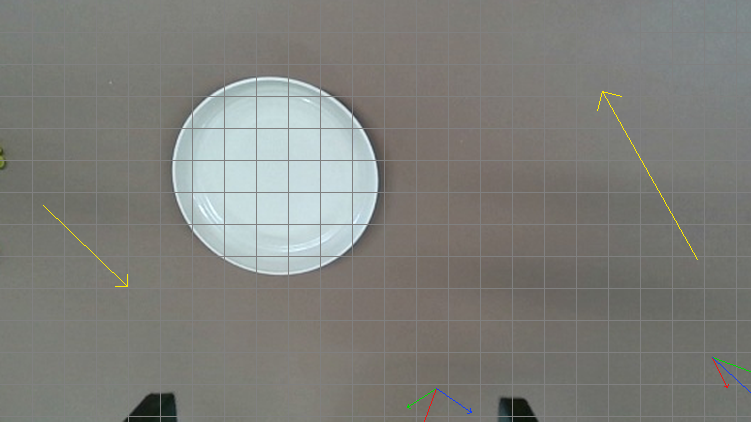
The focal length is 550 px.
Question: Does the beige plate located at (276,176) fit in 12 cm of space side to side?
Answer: No

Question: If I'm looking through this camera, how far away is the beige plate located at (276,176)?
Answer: 55.2 cm

